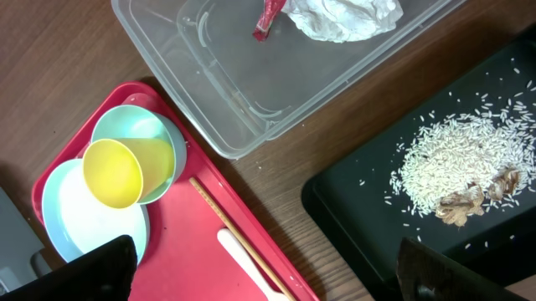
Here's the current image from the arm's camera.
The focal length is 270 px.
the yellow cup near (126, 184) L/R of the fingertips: left
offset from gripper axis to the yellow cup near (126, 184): left by 15.5 centimeters, down by 8.8 centimeters
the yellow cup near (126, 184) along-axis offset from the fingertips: 18.3 centimeters
